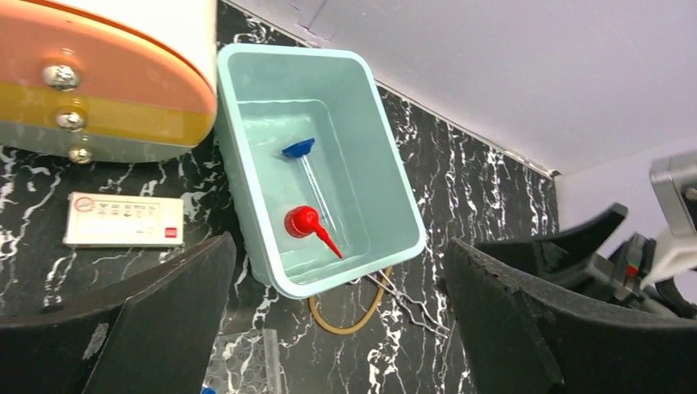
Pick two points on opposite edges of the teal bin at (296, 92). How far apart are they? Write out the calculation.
Actual size ≈ 29.0 cm
Edges: (268, 45), (348, 281)
Size in the image = √((348 - 268)² + (281 - 45)²) = 249 px
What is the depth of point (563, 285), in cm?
20.7
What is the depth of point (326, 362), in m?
0.497
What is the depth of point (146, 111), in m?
0.313
